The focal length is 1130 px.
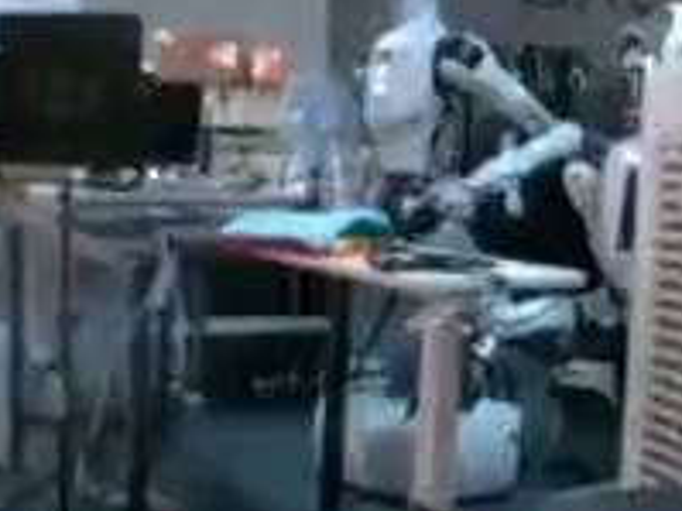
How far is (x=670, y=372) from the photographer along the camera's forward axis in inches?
69.84

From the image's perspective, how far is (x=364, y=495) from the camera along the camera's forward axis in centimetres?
303.8

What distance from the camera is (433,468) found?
2.021 meters

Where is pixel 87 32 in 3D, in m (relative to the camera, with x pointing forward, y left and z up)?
(2.385, 0.549, 0.480)

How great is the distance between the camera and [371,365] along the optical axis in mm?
3585

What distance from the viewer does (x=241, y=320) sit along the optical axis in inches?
169.34

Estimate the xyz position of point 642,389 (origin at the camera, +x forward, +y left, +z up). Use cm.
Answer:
(183.5, -45.1, -20.6)

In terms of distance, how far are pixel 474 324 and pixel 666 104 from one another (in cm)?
53.5

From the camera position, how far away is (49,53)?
2385 millimetres

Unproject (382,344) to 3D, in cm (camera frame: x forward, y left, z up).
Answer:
(365.6, -11.4, -28.3)

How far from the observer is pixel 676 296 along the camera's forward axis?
176.2 centimetres

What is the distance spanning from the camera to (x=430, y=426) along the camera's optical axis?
2018mm

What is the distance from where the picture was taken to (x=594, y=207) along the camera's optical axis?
246.9cm
